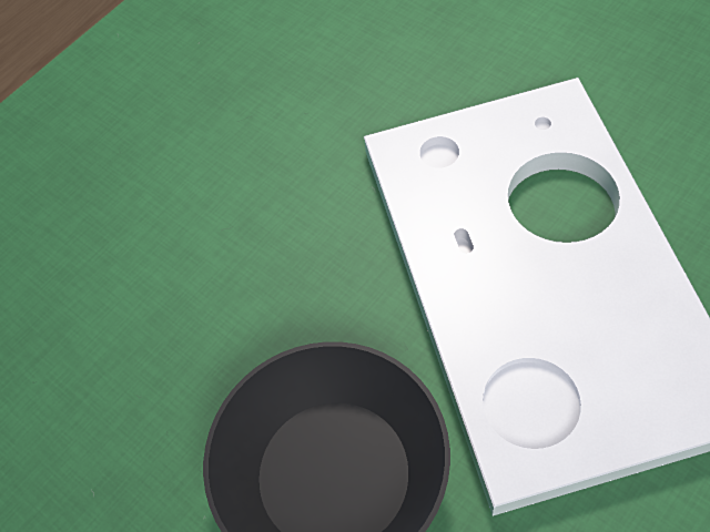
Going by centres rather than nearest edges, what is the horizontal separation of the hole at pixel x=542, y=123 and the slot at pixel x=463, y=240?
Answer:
6.6cm
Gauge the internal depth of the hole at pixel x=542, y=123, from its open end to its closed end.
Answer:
0.3cm
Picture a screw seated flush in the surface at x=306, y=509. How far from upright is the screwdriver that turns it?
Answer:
0°
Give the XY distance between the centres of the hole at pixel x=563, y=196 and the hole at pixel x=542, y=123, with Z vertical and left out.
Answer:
3.7cm
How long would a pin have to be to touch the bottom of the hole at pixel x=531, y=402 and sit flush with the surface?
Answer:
0.4cm
